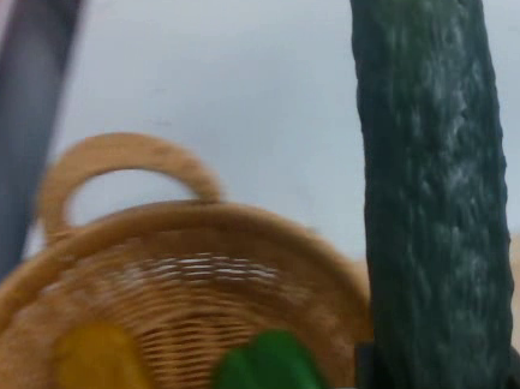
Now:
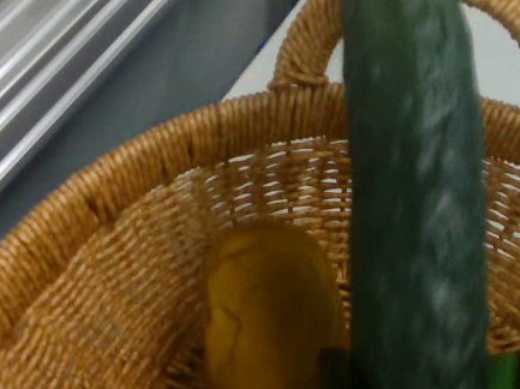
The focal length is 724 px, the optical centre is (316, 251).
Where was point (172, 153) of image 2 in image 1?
[5, 308]
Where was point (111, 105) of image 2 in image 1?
out of view
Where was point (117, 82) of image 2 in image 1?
out of view
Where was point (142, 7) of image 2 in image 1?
out of view
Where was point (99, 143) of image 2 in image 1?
out of view
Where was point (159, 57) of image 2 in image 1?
out of view
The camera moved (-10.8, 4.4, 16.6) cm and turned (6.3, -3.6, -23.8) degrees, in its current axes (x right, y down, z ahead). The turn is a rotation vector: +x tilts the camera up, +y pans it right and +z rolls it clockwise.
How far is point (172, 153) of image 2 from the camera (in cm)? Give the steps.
Same point in image 1: (5, 308)
Lens distortion: small
Corrected for the turn = (5, 308) rotated by (-6.3, 3.6, 23.8) degrees = (42, 265)
Parallax in x = 42 - 172 = -130 px
Pixels from centre = 42 - 316 = -274 px
Depth = (focal length * move right - pixels from centre * move ahead) / parallax = (724 * (-10.8) - (-274) * 16.6) / (-130) = (-7819.2 - (-4548.4)) / (-130) = -3270.8 / (-130) = 25.2 cm
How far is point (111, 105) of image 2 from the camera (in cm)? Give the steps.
Same point in image 1: out of view, so can't triangulate
Depth by eye: about 61.1 cm
